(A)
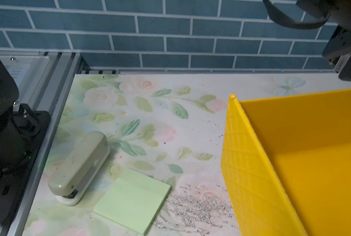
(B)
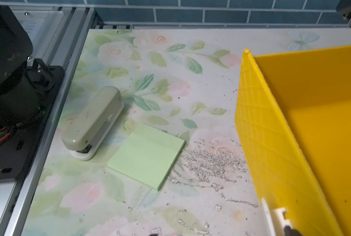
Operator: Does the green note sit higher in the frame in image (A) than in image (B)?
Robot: No
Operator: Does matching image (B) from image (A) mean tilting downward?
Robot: Yes
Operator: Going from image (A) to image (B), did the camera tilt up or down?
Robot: Down
